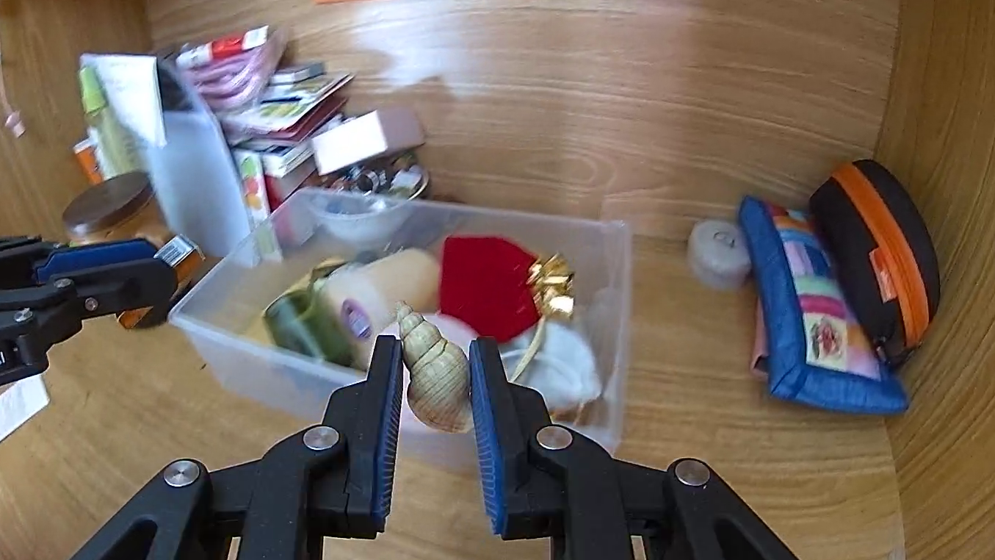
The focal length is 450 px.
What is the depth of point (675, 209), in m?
0.37
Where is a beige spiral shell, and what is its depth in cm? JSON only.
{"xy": [439, 370], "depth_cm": 11.6}
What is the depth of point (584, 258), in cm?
30.2
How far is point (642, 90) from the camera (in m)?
0.32
